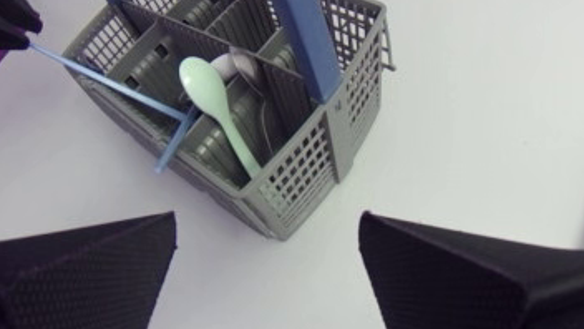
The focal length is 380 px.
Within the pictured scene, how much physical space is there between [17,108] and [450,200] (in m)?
0.614

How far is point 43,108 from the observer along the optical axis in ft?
1.533

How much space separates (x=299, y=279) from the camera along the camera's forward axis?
0.314 metres

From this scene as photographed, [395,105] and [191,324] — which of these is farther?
[395,105]

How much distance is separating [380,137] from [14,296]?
33.5cm

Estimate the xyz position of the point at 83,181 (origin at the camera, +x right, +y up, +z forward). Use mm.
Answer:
(-248, -26, 404)

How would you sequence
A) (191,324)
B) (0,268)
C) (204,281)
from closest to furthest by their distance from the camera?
1. (0,268)
2. (191,324)
3. (204,281)

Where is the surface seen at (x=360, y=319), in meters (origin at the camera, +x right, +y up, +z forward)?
(0.057, -0.129, 0.291)

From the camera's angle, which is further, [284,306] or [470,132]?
[470,132]

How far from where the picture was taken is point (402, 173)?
0.334 m

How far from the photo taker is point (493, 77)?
347 millimetres

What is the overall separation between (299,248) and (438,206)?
0.128 meters

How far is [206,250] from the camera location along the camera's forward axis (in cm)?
34.0

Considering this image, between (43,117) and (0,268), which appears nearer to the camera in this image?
(0,268)

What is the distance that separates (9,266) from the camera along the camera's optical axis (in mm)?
47

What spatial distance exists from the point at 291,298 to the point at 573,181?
286 millimetres

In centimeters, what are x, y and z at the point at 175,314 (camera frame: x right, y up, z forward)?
(-10.4, -13.9, 31.3)

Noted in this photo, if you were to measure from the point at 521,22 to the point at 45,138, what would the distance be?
637 millimetres

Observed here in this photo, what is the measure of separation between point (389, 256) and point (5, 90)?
685mm

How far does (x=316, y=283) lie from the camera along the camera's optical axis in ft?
1.017

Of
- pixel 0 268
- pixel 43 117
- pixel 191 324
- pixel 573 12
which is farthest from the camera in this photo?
pixel 43 117

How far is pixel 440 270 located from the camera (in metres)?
0.069

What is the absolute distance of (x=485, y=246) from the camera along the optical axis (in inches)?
2.59
